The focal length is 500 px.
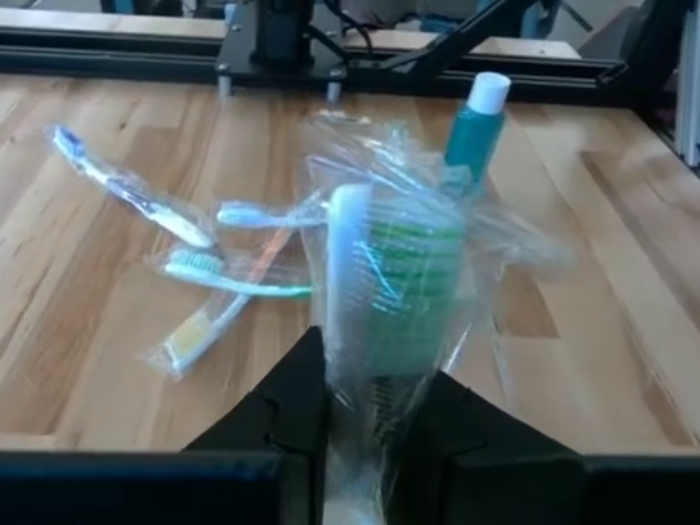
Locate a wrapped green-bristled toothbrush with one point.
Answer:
(386, 275)

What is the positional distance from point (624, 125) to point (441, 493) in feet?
1.796

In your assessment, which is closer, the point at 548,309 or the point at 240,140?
the point at 548,309

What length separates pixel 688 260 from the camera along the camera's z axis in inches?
14.54

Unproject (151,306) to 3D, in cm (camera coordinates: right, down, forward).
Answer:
(-11.6, 2.5, 27.9)

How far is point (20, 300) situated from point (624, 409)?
33.6cm

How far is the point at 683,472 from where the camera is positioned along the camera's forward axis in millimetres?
37

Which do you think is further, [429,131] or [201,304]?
[429,131]

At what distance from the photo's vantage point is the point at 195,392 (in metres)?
0.243

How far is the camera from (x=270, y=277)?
0.985 ft

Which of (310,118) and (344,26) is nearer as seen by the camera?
(310,118)

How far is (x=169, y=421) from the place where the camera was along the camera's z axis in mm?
229

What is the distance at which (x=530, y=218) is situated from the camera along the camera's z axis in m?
0.384

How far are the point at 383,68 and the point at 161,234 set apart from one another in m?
0.295

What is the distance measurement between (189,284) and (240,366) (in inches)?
2.67

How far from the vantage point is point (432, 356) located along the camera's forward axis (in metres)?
0.082

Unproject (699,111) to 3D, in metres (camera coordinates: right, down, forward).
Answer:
(0.307, -0.134, 0.473)

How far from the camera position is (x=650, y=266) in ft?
1.177
